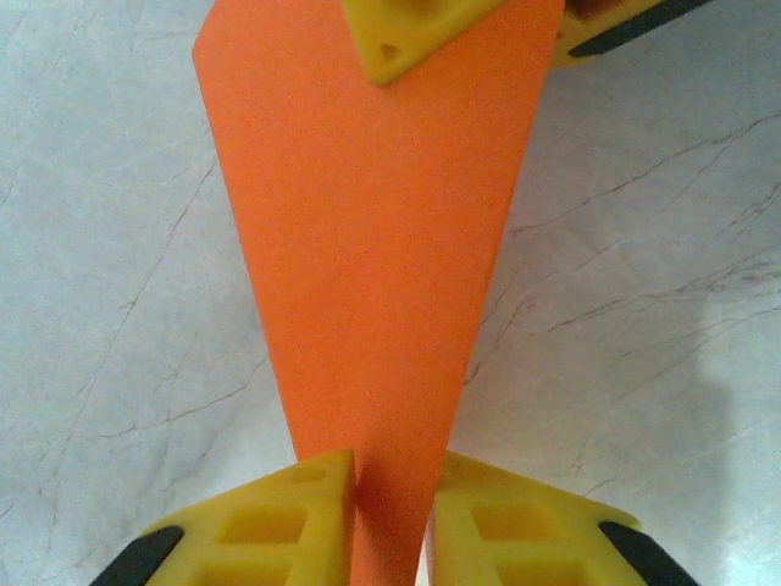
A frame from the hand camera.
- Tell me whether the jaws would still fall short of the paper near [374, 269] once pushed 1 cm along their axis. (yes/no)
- Yes
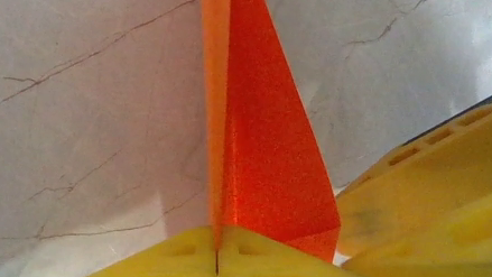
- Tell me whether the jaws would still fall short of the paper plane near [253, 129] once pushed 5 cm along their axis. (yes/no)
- No
